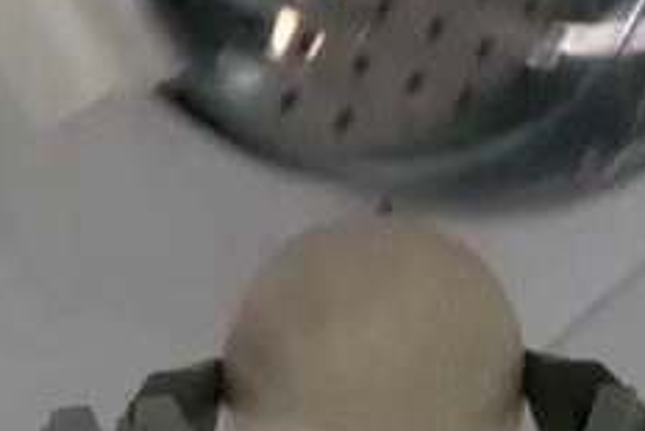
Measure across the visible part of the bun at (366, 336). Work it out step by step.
Real size ≈ 7.6 cm
Edge pixels: (229, 336), (521, 336)
Apparent size = 521 − 229 = 292 px
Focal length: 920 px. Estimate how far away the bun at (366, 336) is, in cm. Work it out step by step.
Distance = focal length × real size ÷ apparent size = 920 × 7.6 ÷ 292 = 23.9 cm
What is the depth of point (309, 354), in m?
0.230
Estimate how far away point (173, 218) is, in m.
0.470
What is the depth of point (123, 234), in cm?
45.9
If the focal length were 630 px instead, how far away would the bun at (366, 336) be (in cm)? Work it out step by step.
Distance = focal length × real size ÷ apparent size = 630 × 7.6 ÷ 292 = 16.4 cm
